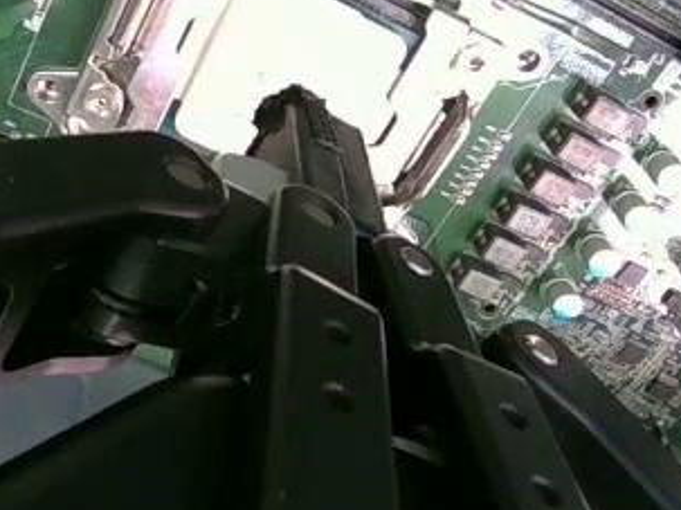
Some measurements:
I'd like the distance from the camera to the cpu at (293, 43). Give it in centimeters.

19 cm

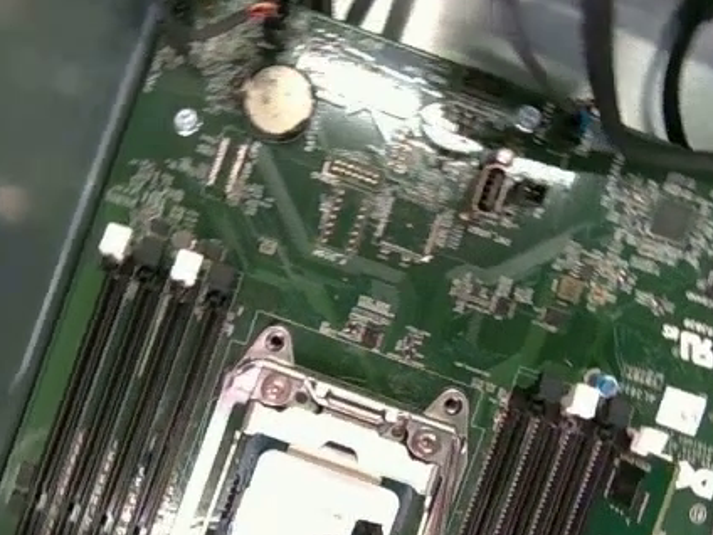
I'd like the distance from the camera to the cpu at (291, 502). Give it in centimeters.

19 cm

